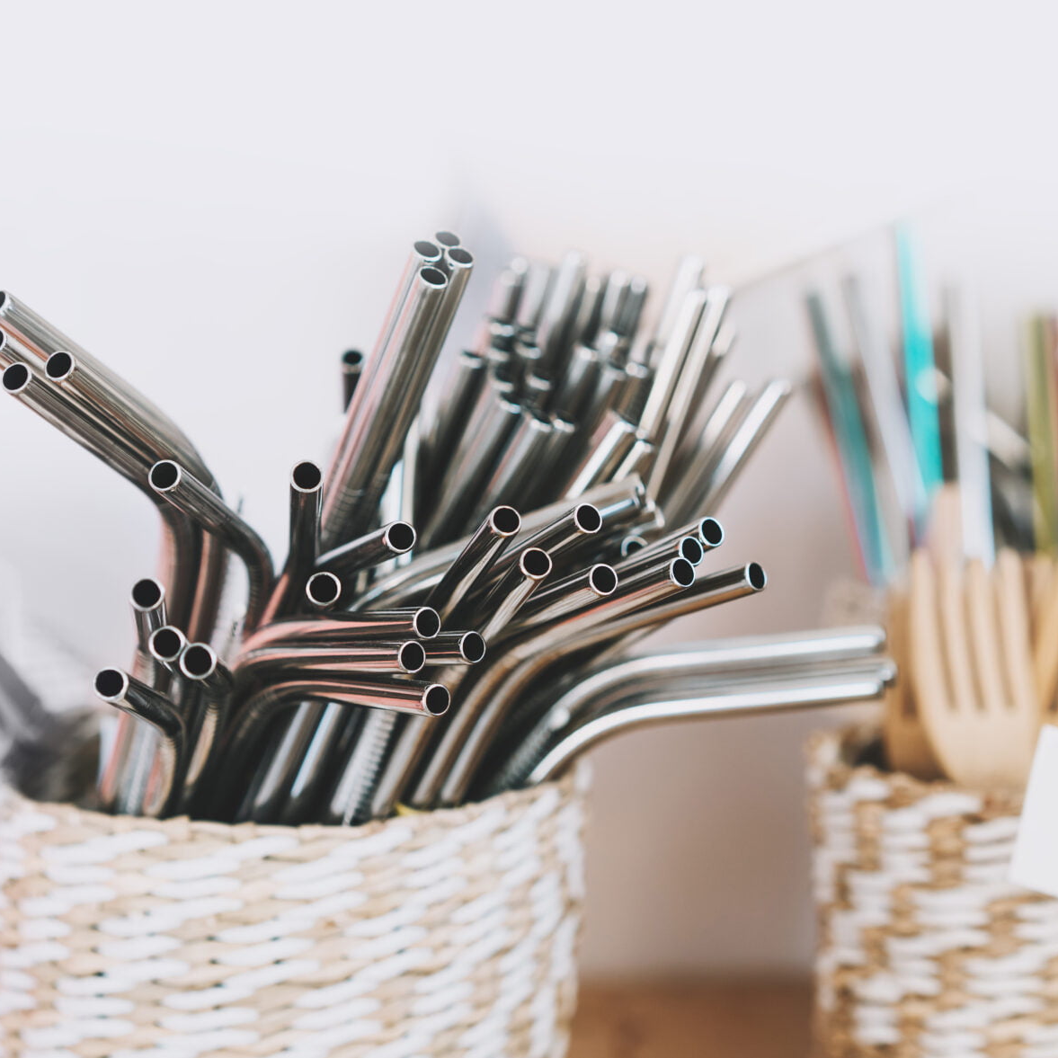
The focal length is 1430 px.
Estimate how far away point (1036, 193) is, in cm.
52.4
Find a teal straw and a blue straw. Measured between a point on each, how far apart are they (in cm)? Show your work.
Teal straw: pixel (849, 446), depth: about 47.6 cm
Blue straw: pixel (919, 361), depth: about 46.7 cm
Offset in the image plane: about 3.5 cm
Depth offset = 47.6 - 46.7 = 0.9 cm
Total distance = sqrt(offset in the image plane^2 + depth offset^2) = sqrt(3.5^2 + 0.9^2) = 3.6 cm
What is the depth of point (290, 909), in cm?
30.2
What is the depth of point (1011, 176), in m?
0.521
